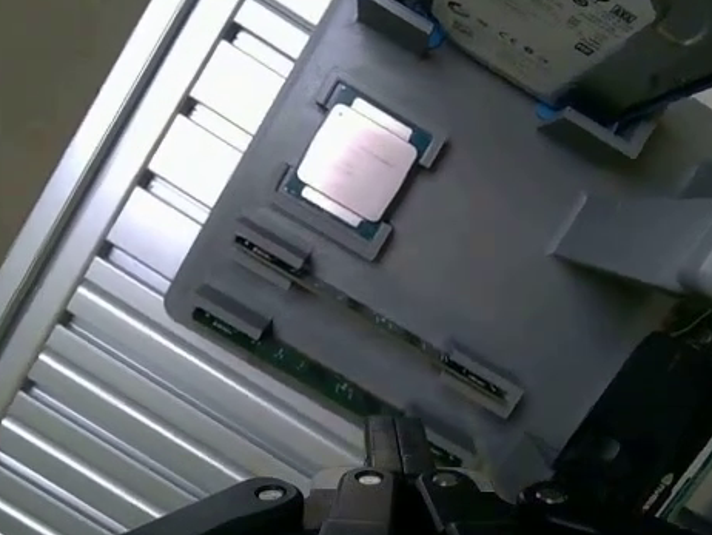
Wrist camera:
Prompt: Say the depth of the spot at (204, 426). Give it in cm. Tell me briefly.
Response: Looks like 29.8 cm.

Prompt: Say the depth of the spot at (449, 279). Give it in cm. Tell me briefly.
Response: Looks like 28.2 cm.

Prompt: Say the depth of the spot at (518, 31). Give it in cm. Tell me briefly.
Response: Looks like 21.5 cm.

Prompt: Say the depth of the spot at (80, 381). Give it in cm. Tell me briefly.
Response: Looks like 29.7 cm.

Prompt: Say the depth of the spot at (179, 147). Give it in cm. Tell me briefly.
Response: Looks like 28.3 cm.

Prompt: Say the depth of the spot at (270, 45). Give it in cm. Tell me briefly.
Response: Looks like 27.9 cm.

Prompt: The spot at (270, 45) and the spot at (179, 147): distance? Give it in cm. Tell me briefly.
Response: Around 6.4 cm.

